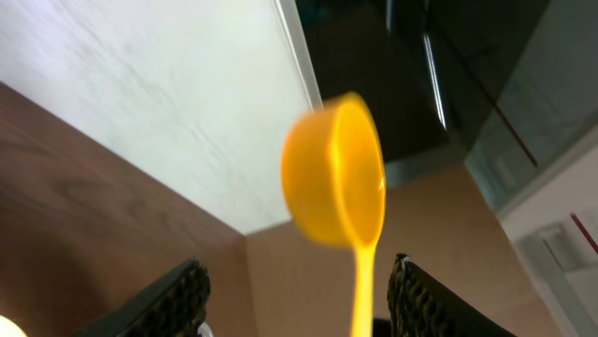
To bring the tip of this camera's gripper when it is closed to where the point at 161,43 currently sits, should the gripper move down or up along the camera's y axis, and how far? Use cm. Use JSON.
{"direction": "up", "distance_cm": 19.2}

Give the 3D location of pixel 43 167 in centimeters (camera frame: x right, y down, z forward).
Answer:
(-33.6, -0.2, 39.1)

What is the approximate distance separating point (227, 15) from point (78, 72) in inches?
8.11

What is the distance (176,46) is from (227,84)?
0.10m

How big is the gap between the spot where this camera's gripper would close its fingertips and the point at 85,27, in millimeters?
396

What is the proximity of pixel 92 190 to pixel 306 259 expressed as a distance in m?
0.68

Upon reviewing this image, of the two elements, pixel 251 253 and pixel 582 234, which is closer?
pixel 251 253

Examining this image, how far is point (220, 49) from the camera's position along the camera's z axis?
0.41 metres

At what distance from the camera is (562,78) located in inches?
48.10

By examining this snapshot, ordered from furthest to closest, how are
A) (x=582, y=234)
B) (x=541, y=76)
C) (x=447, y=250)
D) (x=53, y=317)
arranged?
1. (x=582, y=234)
2. (x=541, y=76)
3. (x=447, y=250)
4. (x=53, y=317)

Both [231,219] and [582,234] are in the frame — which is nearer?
[231,219]

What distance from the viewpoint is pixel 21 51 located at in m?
0.34

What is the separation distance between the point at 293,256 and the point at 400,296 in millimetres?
953

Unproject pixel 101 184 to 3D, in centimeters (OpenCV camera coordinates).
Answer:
(-32.0, 2.6, 48.2)

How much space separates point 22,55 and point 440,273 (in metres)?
0.96

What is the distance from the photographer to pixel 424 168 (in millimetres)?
963

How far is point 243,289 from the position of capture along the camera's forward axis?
931 millimetres

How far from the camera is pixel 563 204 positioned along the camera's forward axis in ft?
5.41

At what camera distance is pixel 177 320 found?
0.08 m

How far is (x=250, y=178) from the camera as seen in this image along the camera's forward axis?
749 millimetres

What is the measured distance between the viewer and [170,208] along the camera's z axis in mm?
664

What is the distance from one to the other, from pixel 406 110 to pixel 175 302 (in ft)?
2.51

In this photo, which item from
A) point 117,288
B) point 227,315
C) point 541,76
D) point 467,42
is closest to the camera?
point 117,288

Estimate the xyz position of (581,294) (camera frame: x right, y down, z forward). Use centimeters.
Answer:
(187.1, 83.8, 201.2)

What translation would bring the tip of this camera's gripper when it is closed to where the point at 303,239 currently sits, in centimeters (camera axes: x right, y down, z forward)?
(0.6, 20.3, 93.1)

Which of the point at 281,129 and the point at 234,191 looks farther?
the point at 234,191

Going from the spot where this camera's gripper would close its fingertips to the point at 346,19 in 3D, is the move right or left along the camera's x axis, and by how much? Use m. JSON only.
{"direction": "right", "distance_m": 0.083}
